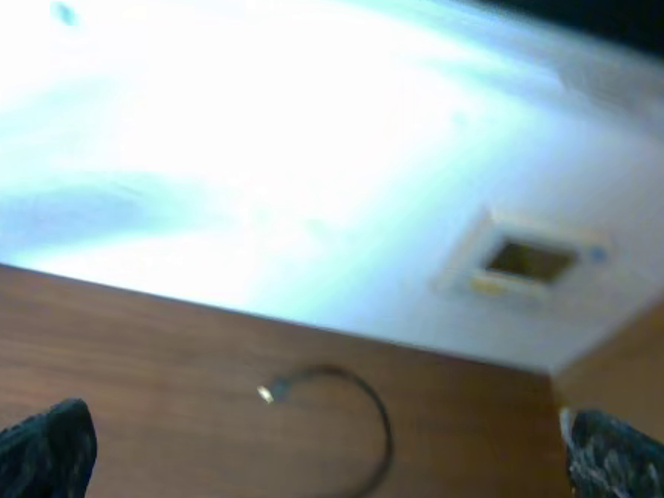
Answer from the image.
camera depth of the spot at (483, 135) - 37 cm
far object the spot at (510, 300) vs the spot at (291, 162) - the spot at (510, 300)
lens-to-spot at (625, 94) distance - 35 cm
